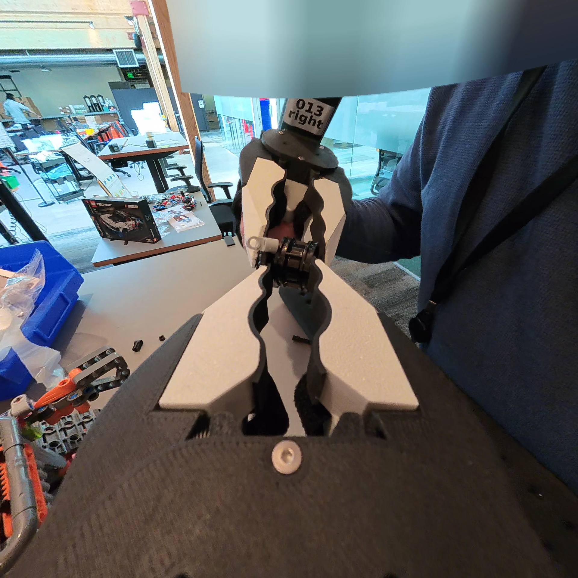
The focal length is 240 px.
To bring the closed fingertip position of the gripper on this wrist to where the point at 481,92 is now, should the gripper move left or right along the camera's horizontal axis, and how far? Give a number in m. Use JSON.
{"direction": "right", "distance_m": 0.162}

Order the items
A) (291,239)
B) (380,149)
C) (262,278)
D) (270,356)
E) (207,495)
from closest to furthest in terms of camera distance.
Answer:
1. (207,495)
2. (262,278)
3. (291,239)
4. (270,356)
5. (380,149)

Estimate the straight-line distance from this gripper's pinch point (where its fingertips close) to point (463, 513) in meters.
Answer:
0.13

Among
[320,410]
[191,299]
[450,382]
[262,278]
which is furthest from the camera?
[191,299]

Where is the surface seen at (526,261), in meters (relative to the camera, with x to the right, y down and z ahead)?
(0.179, -0.021, 0.183)

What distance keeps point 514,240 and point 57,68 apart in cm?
775.1

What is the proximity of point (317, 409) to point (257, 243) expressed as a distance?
0.628ft

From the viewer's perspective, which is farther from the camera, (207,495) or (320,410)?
(320,410)

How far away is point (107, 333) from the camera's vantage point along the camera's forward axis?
0.35 meters

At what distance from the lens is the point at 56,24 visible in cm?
429.1

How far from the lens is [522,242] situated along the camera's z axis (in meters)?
0.18

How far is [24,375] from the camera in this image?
268 mm

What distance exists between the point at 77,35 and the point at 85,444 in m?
7.51

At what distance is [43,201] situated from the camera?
158.04 inches

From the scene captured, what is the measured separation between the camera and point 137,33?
4.77 meters

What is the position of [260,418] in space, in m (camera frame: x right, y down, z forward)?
(-0.029, 0.128, 0.241)

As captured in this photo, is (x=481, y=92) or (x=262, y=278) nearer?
(x=262, y=278)

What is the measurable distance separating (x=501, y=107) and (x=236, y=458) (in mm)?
283

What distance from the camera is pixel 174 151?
7.334 feet

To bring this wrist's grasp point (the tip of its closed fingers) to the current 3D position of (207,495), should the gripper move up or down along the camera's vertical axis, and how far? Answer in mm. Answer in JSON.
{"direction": "down", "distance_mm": 53}

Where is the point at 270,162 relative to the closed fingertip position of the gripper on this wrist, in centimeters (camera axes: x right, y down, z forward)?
(-1.5, -8.6, 4.3)

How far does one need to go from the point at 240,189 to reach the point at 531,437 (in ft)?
0.99

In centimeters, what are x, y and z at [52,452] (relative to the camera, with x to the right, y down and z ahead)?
(-16.6, 11.5, 17.0)

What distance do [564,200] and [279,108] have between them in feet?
13.57

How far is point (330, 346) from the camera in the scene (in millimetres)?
79

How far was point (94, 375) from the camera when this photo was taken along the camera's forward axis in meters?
0.18
